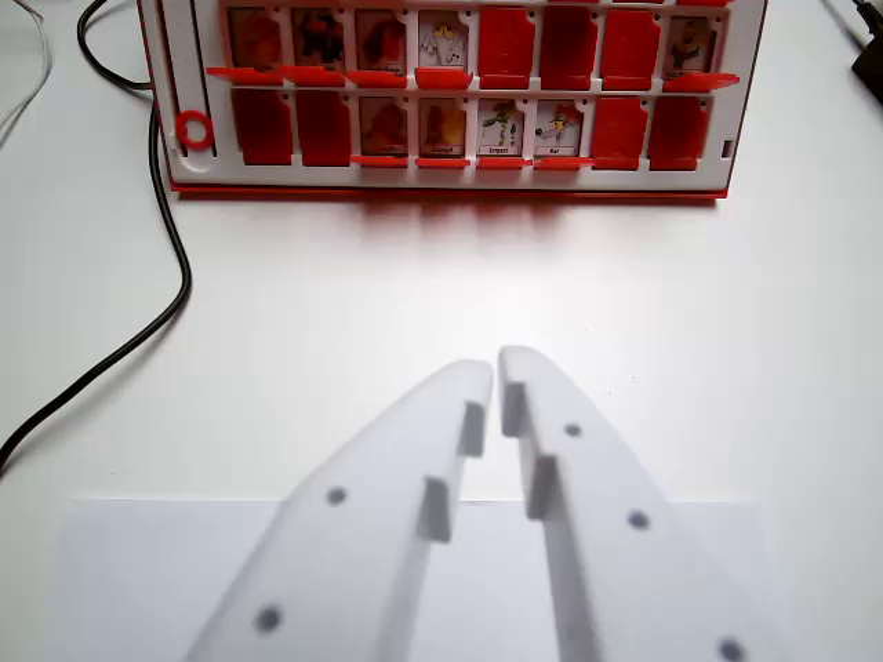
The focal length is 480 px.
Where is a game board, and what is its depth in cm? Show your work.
Location: (447, 177)
Endpoints: (162, 99), (747, 99)
Apparent size = 747 - 162 = 585 px
Physical size: about 30.2 cm
Distance from the camera = focal length * physical size / apparent size = 480 * 30.2 / 585 = 24.8 cm
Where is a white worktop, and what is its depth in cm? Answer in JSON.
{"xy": [414, 290], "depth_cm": 24.9}
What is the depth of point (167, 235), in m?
0.256
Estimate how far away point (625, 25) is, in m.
0.236
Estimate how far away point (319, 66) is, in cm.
24.6
